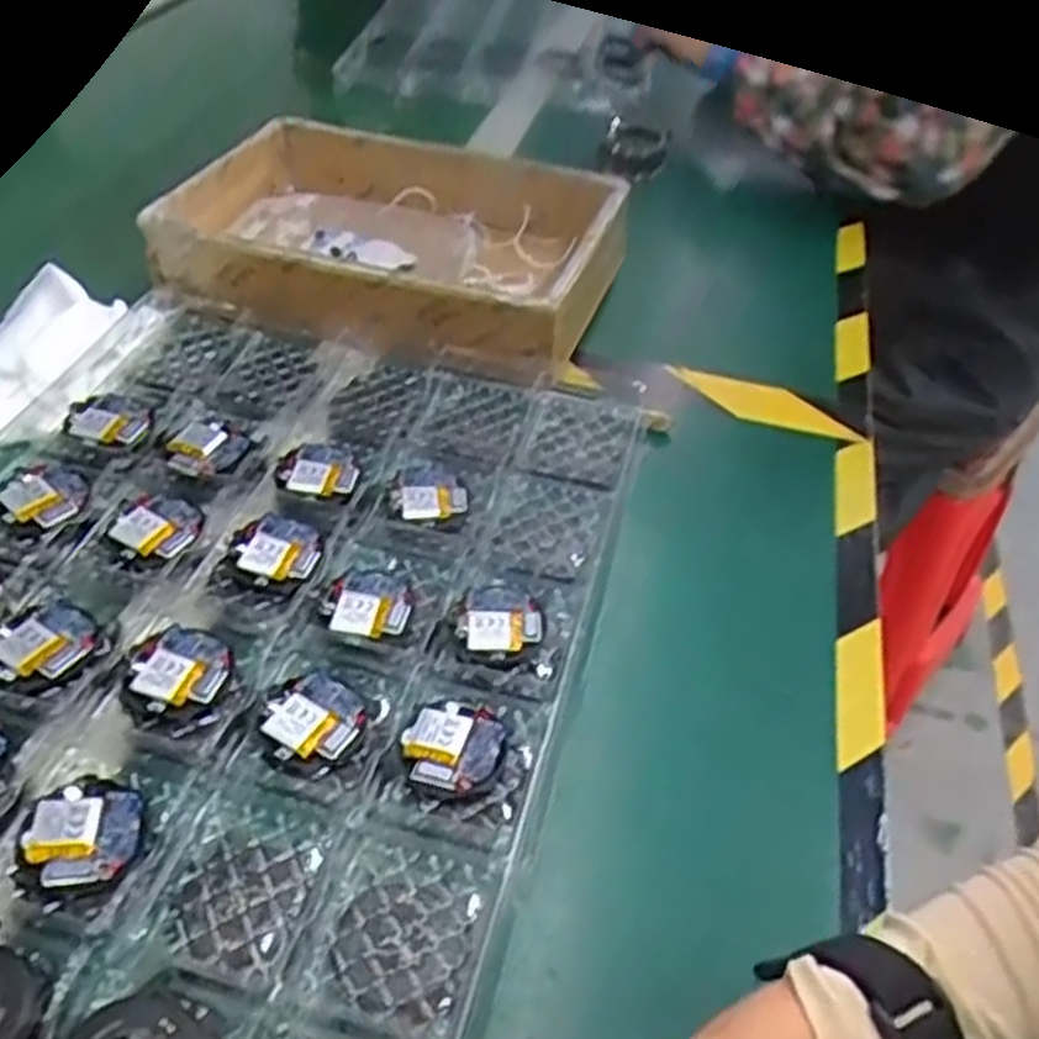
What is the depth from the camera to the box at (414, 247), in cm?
63.3
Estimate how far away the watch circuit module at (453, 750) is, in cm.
38.2
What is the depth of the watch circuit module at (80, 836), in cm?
34.4
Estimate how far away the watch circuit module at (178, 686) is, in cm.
39.7
